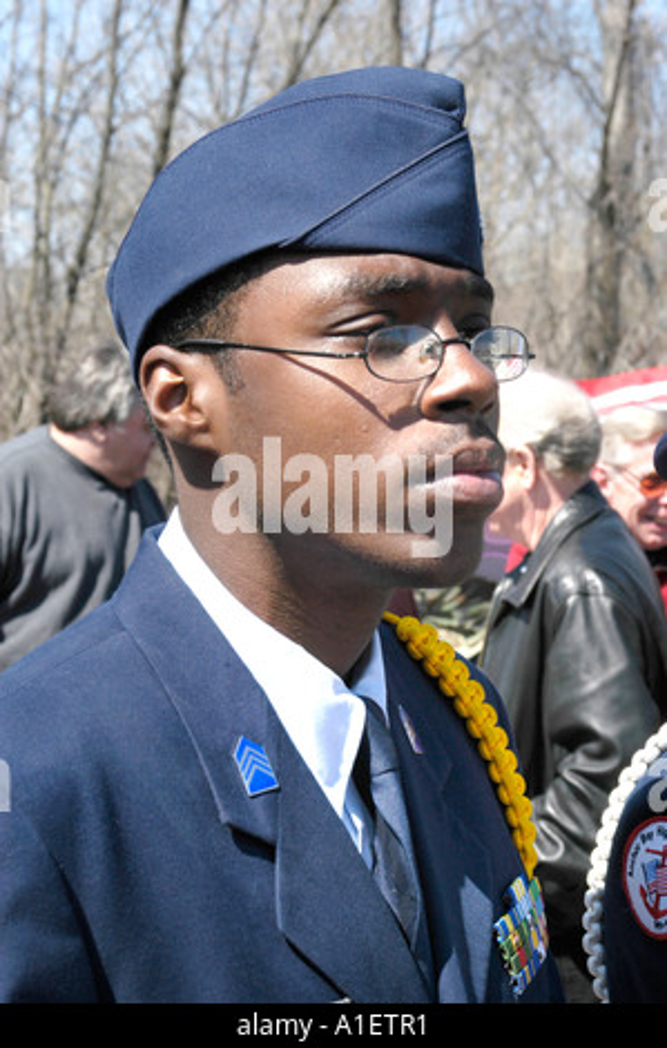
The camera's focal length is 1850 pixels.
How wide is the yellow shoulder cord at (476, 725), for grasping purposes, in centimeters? 1.8
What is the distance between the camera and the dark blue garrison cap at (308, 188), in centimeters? 89.8
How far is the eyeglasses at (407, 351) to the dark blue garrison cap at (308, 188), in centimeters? 9.3
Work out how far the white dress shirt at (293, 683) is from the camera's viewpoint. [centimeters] 92.4
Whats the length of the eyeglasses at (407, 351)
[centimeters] 17.2
